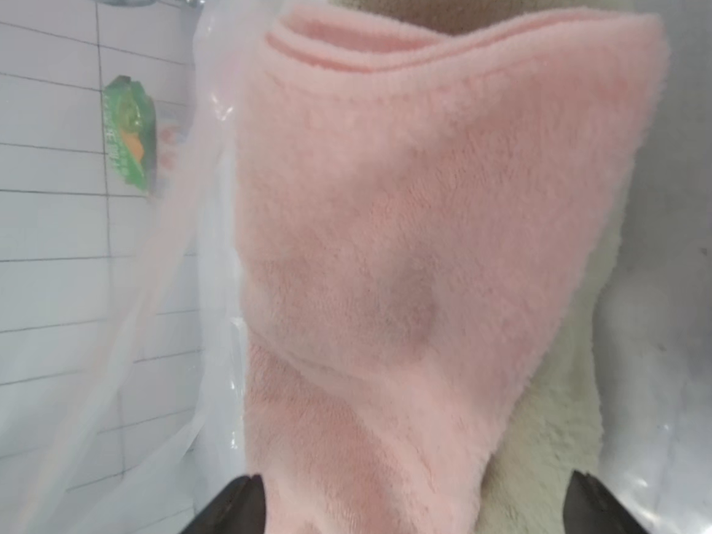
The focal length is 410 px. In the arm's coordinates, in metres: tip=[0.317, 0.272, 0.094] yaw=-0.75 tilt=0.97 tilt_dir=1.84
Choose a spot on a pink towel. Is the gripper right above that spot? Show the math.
Pink towel: pixel (433, 163)
Going straight down, the gripper lands at: (544, 441)
Error right in the image: about -0.011 m
Error up in the image: about 0.075 m
Image right, in the arm's axes = (cos(yaw), sin(yaw)) = (cos(-0.75), sin(-0.75)) = (0.732, -0.682)
Image up, in the arm's axes = (-sin(yaw), cos(yaw)) = (0.682, 0.732)
Move = error right * image right + error up * image up = -0.011 * (0.732, -0.682) + 0.075 * (0.682, 0.732) = (0.043, 0.062) m
Goal = tip + move = (0.317, 0.272) + (0.043, 0.062) = (0.360, 0.334) m
Length of the move = sqrt(0.043^2 + 0.062^2) = 0.075 m
Lined up (within 0.02 m)? 0.075 >= 0.02, so no
